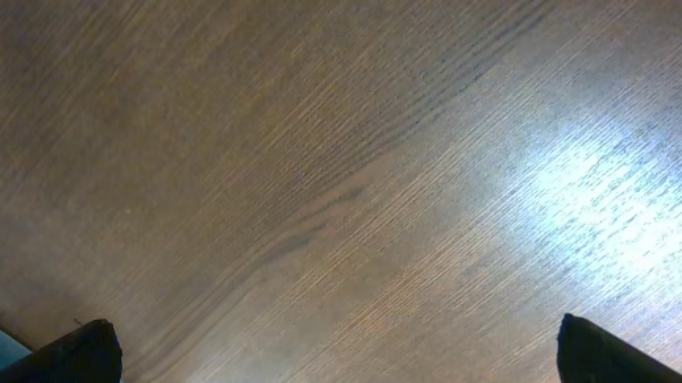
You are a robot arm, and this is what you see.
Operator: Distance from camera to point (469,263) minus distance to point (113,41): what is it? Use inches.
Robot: Point (469,263) is farther by 2.1 inches.
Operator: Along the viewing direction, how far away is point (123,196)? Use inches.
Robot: Point (123,196) sits about 11.5 inches away.
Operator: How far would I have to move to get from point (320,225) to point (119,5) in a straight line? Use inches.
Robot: My estimate is 7.6 inches.
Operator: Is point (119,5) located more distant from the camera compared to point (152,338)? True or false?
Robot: false
